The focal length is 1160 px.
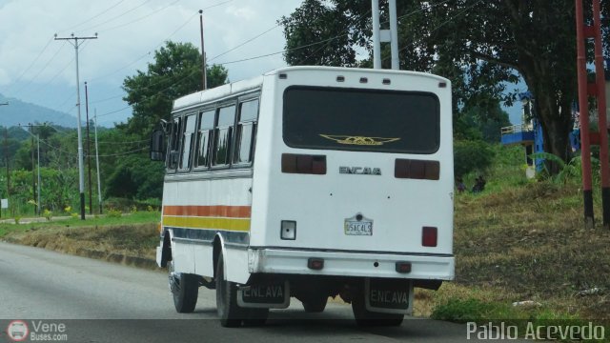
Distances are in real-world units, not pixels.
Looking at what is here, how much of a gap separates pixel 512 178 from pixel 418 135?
2532 centimetres

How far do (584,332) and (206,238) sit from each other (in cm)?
518

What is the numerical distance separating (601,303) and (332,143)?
3.62 m

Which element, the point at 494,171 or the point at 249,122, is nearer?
the point at 249,122

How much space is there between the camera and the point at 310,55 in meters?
39.9

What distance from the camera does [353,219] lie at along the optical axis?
41.8ft

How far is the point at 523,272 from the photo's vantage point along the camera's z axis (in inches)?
674

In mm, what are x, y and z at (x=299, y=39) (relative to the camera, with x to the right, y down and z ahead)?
(-180, -4531, 39781)

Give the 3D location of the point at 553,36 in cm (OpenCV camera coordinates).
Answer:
(694, -377, 3241)

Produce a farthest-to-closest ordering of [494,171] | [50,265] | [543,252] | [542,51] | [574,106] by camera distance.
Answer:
[494,171] > [574,106] > [542,51] > [50,265] > [543,252]

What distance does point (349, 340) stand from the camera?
11.9m

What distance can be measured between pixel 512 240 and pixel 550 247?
222cm

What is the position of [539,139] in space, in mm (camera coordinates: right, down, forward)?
(13544, -1841, 66812)

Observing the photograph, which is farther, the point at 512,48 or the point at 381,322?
the point at 512,48

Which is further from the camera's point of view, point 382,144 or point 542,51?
point 542,51

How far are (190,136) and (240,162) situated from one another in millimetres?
2771

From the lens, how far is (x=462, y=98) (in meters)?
35.9

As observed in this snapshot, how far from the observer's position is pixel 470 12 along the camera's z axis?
33406 millimetres

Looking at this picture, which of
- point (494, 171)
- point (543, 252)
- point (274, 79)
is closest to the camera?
point (274, 79)

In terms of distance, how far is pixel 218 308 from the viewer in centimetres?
1405

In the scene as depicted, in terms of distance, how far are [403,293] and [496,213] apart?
14.9 meters

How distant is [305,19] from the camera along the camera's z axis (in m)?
39.8

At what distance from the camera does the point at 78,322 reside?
1380 cm
